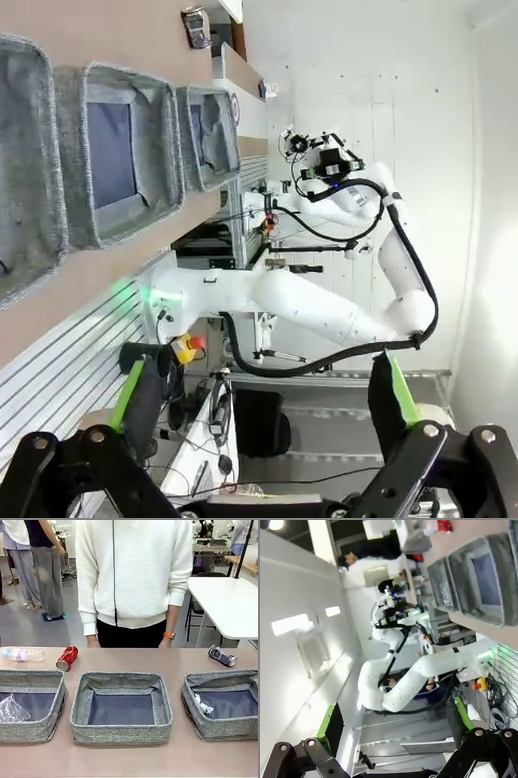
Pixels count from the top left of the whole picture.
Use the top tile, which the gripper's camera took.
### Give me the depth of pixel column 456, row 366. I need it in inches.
About 152.8 in

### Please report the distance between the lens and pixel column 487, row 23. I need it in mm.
About 2469 mm

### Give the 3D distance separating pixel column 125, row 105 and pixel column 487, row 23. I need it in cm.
About 334.9 cm

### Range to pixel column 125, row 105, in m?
About 0.585 m

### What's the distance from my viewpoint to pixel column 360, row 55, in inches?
About 124.4 in

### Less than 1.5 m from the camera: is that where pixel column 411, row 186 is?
Nope

